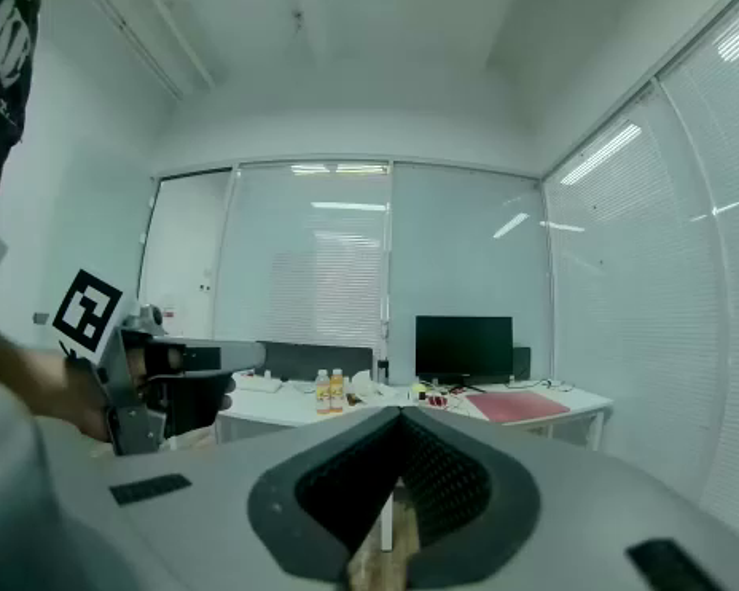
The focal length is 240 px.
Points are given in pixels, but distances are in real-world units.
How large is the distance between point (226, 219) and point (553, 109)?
2.774 meters

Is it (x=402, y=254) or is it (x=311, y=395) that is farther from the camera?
(x=402, y=254)

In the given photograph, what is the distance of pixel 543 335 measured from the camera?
149.8cm

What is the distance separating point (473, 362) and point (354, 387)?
28.78 inches

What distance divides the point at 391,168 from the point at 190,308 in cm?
188.8

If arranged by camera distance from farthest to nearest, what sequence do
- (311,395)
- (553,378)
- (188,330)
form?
(188,330) → (553,378) → (311,395)

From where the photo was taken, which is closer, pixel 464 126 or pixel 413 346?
pixel 413 346

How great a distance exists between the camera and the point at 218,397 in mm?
221

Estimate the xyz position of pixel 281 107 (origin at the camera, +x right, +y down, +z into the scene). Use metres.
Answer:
(-0.851, -1.702, 1.834)

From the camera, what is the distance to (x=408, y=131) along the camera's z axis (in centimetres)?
173.3

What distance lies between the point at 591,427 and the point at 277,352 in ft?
6.452

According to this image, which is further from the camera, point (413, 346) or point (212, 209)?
point (212, 209)

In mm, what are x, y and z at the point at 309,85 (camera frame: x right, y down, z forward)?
(-620, -1976, 1839)

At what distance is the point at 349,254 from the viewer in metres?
1.647

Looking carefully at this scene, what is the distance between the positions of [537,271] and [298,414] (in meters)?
1.823

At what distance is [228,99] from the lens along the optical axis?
6.220ft

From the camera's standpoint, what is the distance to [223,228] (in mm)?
1724

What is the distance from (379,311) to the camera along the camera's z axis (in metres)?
1.589

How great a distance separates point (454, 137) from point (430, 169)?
1.352ft

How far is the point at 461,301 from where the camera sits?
1568 millimetres

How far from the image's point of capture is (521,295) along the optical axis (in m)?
1.542

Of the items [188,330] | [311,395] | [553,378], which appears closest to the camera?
[311,395]

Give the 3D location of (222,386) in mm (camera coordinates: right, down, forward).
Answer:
(-150, 91, 220)
